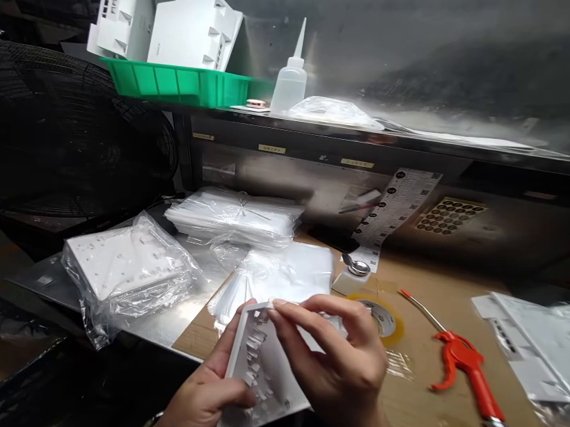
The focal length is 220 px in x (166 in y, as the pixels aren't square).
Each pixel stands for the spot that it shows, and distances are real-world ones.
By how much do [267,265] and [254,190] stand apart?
1.072 ft

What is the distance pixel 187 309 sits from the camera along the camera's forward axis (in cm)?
39.2

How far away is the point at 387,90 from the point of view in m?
0.460

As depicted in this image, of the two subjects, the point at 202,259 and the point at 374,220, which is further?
the point at 374,220

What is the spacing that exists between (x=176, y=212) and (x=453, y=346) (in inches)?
26.72

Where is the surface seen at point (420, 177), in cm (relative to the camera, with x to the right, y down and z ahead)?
(31.4, -11.1, 53.8)

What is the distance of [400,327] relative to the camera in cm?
39.4

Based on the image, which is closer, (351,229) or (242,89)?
(242,89)

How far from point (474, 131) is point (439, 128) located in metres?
0.061

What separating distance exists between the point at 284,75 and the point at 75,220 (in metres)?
1.153

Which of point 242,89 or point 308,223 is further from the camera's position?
point 308,223

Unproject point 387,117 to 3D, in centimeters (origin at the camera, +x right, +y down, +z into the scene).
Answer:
(21.4, -26.9, 48.9)

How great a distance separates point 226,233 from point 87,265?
0.950ft

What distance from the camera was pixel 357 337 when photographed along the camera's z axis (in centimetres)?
16.5

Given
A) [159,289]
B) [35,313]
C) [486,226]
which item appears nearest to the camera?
[159,289]

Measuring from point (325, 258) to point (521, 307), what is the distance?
41.6 centimetres

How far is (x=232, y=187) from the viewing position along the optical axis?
0.700 metres

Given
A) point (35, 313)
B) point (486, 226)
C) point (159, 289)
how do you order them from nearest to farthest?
point (159, 289)
point (35, 313)
point (486, 226)

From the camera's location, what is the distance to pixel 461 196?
597mm

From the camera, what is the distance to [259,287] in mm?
453

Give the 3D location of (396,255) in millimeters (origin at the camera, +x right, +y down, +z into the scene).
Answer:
(309, 156, 629)

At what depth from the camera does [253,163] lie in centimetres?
91.0

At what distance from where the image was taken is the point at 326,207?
677mm
